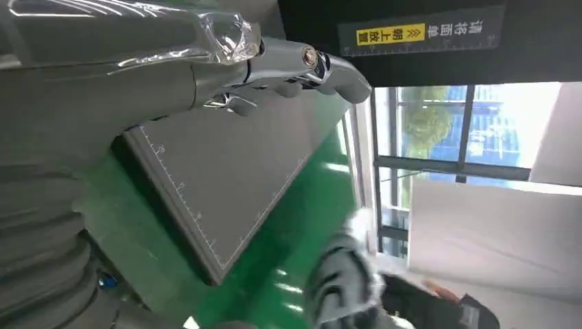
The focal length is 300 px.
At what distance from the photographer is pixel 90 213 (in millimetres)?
278
